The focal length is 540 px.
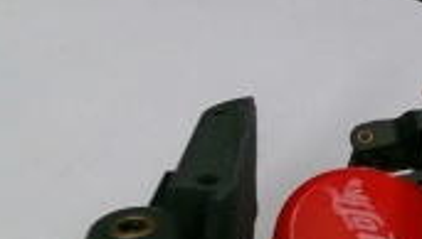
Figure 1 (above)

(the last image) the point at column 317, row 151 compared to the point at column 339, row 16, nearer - The point at column 317, row 151.
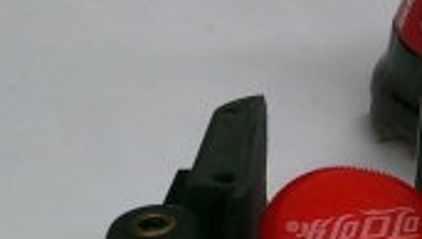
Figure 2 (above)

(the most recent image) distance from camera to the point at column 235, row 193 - 7.9 cm.
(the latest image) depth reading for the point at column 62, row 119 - 29.4 cm.
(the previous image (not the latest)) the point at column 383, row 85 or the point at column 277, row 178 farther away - The point at column 383, row 85.
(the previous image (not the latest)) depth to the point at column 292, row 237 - 8.5 cm.
